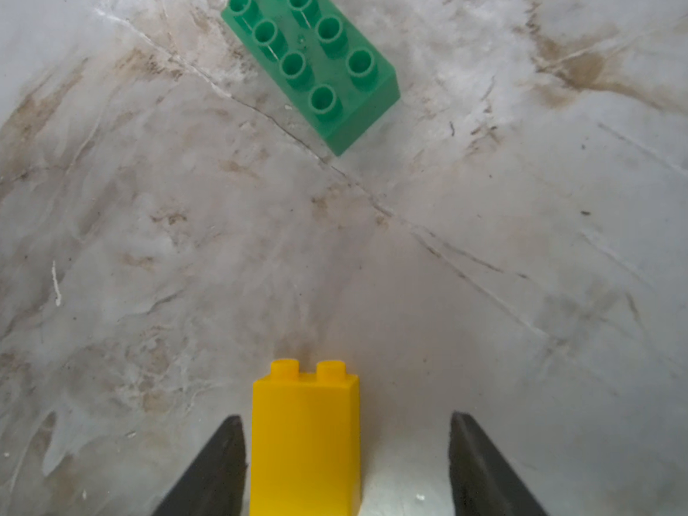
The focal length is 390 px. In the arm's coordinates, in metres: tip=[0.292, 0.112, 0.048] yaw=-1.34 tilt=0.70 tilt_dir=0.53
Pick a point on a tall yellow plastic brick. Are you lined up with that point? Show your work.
Tall yellow plastic brick: pixel (306, 453)
Where the gripper would land if it went straight down: (378, 401)
Gap right in the image ≈ -0.019 m
Gap up in the image ≈ -0.011 m
Image right, in the arm's axes = (cos(yaw), sin(yaw)) = (cos(-1.34), sin(-1.34)) = (0.229, -0.973)
Image up, in the arm's axes = (-sin(yaw), cos(yaw)) = (0.973, 0.229)
Move = gap right * image right + gap up * image up = -0.019 * (0.229, -0.973) + (-0.011) * (0.973, 0.229) = (-0.015, 0.016) m
Target = tip + move = (0.292, 0.112) + (-0.015, 0.016) = (0.277, 0.128) m
Distance to move = sqrt((-0.015)^2 + 0.016^2) = 0.022 m
Lined up (within 0.02 m)? 0.022 >= 0.02, so no
